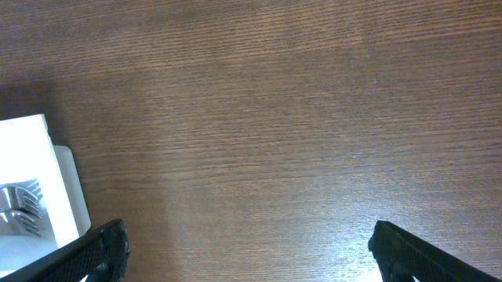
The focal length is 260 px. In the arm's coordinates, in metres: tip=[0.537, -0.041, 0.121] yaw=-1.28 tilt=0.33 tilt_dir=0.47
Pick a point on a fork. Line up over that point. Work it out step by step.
Fork: at (18, 223)
Where the gripper would land: (258, 164)
Gap right in the image ≈ -0.222 m
Gap up in the image ≈ -0.057 m
Image right, in the arm's axes = (cos(yaw), sin(yaw)) = (cos(-1.28), sin(-1.28)) = (0.287, -0.958)
Image up, in the arm's axes = (-sin(yaw), cos(yaw)) = (0.958, 0.287)
Move = gap right × image right + gap up × image up = -0.222 × (0.287, -0.958) + (-0.057) × (0.958, 0.287) = (-0.118, 0.196) m
Goal = tip + move = (0.537, -0.041) + (-0.118, 0.196) = (0.419, 0.155) m
Length of the move = √((-0.118)² + 0.196²) = 0.229 m
Lined up to begin with (within 0.02 m)? 0.229 ≥ 0.02, so no
